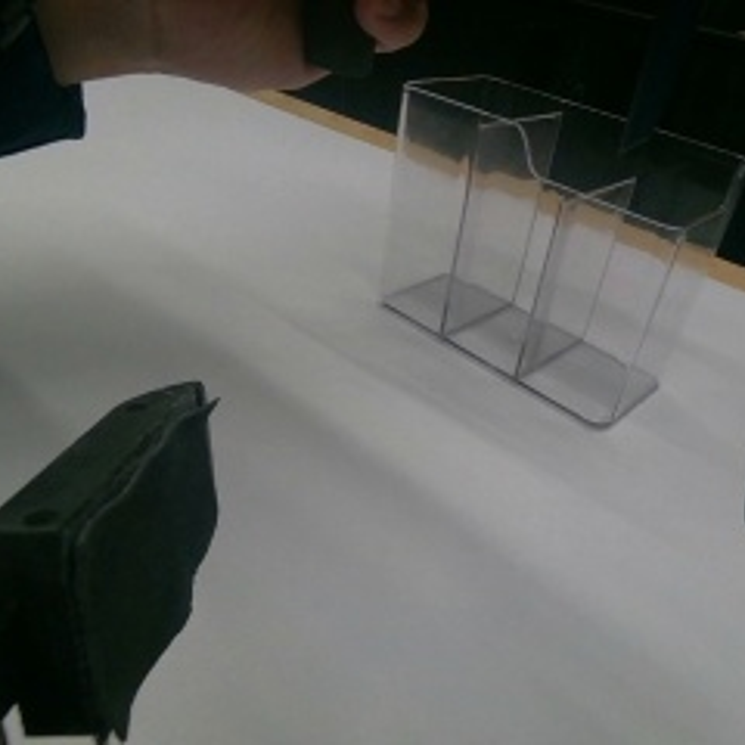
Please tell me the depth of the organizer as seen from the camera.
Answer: Depth: 23.8 centimeters.
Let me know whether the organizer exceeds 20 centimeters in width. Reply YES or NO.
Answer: NO
